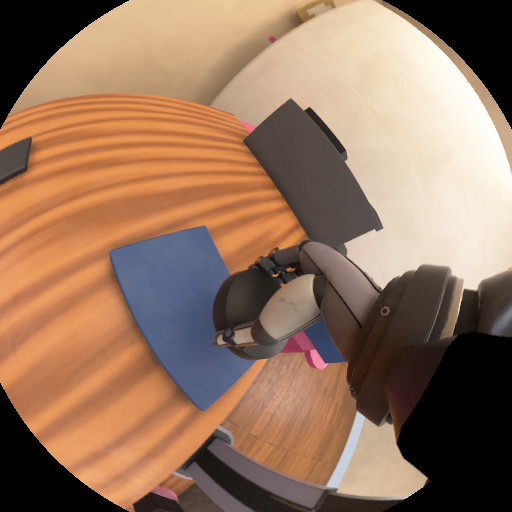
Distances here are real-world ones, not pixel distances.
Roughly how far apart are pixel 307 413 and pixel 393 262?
1.64m

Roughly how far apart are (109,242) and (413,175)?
1.23 meters

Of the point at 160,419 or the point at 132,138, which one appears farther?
the point at 132,138

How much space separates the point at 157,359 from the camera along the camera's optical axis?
15.3 cm

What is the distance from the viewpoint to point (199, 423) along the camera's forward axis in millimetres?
143

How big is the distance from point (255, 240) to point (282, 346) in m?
0.25

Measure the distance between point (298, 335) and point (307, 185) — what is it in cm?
44.4

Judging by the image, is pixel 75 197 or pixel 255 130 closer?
pixel 75 197

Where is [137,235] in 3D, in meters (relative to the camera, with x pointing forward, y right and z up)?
(0.195, -0.161, 0.028)

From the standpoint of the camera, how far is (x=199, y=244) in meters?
0.23

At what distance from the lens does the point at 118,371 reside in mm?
116

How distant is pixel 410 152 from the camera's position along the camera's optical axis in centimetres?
54.8

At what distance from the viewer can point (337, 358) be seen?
0.36 metres

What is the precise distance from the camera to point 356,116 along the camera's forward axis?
24.54 inches

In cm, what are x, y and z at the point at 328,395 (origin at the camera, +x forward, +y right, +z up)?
(150.5, 90.0, -173.3)

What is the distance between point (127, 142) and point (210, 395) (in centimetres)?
43.5

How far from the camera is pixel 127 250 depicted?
0.16 metres

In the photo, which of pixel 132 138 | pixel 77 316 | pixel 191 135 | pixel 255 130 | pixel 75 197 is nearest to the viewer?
pixel 77 316

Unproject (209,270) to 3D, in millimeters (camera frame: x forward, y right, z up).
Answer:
(231, -64, -20)

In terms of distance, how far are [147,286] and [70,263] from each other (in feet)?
0.36

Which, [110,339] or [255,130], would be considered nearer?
[110,339]

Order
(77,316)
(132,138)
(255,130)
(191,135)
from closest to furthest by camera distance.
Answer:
1. (77,316)
2. (132,138)
3. (191,135)
4. (255,130)

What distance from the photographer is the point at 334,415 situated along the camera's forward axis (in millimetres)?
1436
